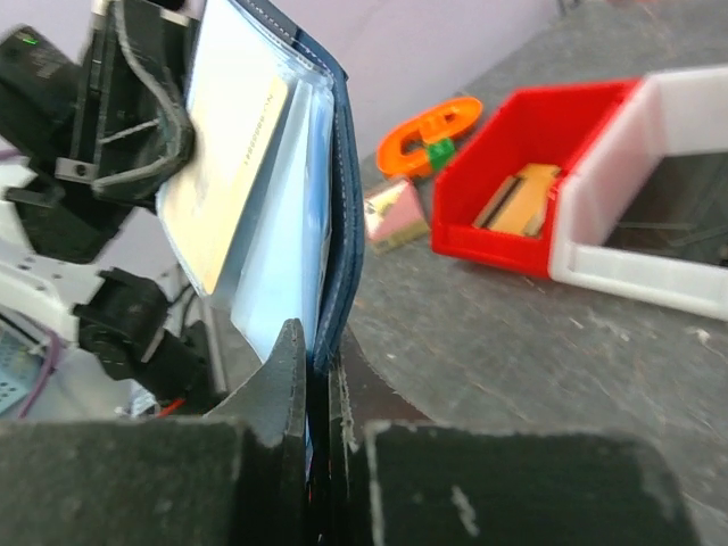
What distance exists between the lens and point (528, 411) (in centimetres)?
33.9

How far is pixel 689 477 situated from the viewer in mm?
272

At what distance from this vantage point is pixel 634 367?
32.7 centimetres

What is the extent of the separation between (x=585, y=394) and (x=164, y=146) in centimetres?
29.2

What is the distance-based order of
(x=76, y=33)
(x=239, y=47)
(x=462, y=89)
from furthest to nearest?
(x=462, y=89), (x=76, y=33), (x=239, y=47)

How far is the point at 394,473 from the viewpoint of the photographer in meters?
0.032

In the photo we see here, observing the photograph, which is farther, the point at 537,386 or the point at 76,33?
the point at 76,33

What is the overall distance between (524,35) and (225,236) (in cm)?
81.6

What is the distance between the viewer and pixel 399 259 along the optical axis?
1.714 ft

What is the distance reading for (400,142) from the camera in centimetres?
65.2

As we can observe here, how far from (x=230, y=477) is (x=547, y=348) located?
365mm

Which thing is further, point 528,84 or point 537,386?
point 528,84

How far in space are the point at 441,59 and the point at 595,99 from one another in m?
0.408

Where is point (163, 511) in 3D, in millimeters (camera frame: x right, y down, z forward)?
(-12, 15, 29)

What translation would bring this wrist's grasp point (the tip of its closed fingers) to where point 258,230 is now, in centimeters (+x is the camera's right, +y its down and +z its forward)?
(-2.1, -3.1, 0.8)

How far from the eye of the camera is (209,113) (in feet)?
0.575

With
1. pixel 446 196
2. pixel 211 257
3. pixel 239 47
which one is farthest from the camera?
pixel 446 196

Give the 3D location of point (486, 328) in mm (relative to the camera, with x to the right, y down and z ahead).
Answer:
(98, 45, 406)

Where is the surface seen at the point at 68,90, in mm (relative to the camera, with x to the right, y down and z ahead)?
(-174, -108, 276)

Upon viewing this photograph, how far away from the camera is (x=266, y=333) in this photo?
0.157 m

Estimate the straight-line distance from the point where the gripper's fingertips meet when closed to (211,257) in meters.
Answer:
0.057

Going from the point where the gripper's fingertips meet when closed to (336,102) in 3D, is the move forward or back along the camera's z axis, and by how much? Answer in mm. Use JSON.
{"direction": "back", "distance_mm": 22}

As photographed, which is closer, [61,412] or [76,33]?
[76,33]

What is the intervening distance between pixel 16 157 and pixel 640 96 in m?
0.484

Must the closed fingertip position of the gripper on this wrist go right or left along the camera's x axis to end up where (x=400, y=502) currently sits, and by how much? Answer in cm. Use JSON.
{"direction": "right", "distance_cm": 1.6}

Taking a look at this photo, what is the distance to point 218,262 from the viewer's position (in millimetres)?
174

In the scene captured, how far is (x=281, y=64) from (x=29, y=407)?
2.543 feet
